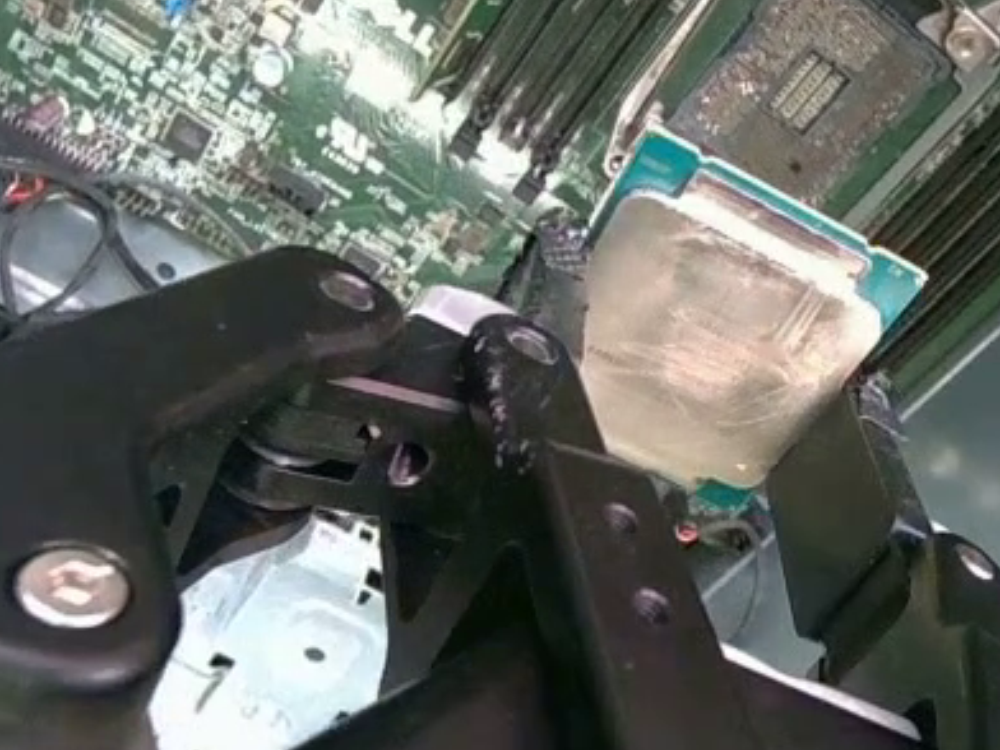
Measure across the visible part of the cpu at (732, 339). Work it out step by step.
Actual size: about 4.2 cm
Edges: (586, 262), (834, 394)
Size in pixels = sqrt((834 - 586)^2 + (394 - 262)^2) = 281 px
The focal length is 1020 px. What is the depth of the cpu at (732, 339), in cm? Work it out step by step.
Depth = focal length * actual size / size in pixels = 1020 * 4.2 / 281 = 15.2 cm
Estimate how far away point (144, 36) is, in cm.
26.8
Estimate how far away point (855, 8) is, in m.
0.26
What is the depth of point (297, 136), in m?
0.28
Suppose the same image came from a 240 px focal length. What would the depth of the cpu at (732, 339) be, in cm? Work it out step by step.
Depth = focal length * actual size / size in pixels = 240 * 4.2 / 281 = 3.6 cm
